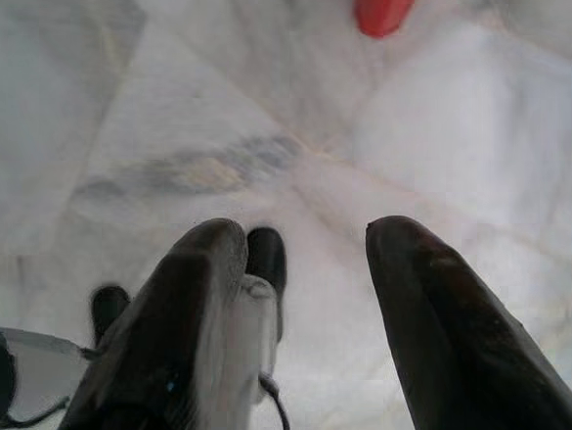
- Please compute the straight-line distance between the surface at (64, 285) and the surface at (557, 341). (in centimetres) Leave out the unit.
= 83.7
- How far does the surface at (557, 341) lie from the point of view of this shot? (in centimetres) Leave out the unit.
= 64.9
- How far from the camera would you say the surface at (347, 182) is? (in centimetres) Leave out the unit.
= 64.9
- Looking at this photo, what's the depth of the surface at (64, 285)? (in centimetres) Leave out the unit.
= 68.3
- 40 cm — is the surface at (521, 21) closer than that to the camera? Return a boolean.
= false
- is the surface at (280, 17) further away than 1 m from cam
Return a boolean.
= false
